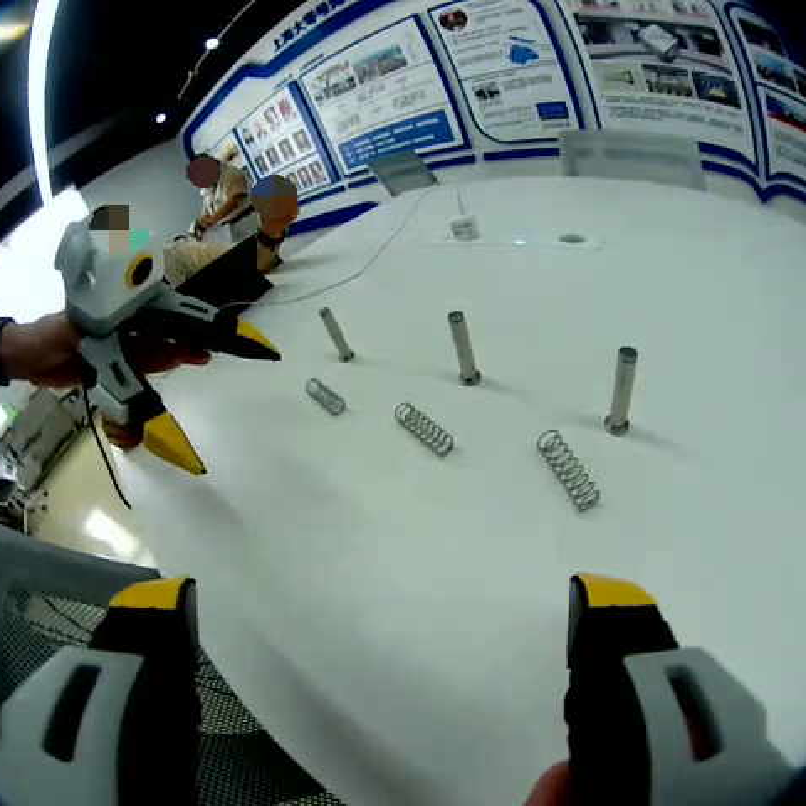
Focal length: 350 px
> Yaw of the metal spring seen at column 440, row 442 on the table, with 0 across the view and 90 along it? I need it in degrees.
57
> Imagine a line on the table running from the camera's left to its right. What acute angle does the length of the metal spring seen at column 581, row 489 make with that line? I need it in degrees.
81
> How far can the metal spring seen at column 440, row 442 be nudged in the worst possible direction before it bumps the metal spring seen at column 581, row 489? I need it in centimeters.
5.4
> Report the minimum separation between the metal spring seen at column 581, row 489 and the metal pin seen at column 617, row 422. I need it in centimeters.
3.0
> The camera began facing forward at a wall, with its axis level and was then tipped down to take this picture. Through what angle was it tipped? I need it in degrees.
40
